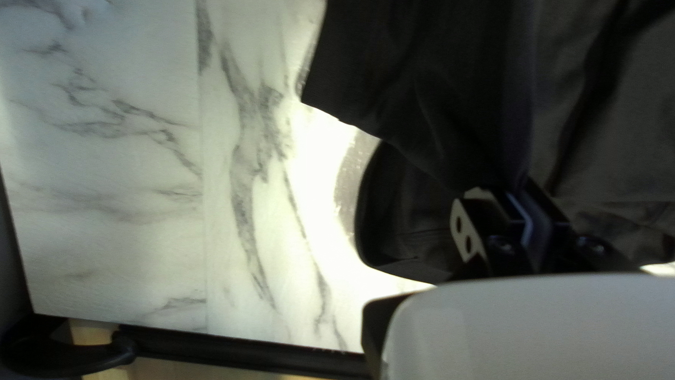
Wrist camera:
> Need the farther of the spot at [248, 109] and the spot at [81, 242] from the camera.
The spot at [81, 242].
> How much farther from the camera is the spot at [31, 312] than the spot at [648, 101]?
4.4 inches.
> i need the depth for the spot at [338, 213]
11.7 inches.
> Depth to the spot at [155, 78], please.
10.2 inches.
> Is the spot at [276, 360] in excess of 27 inches from the lens?
No.
> how far between the spot at [155, 78] and the spot at [338, 213]
6.3 inches.
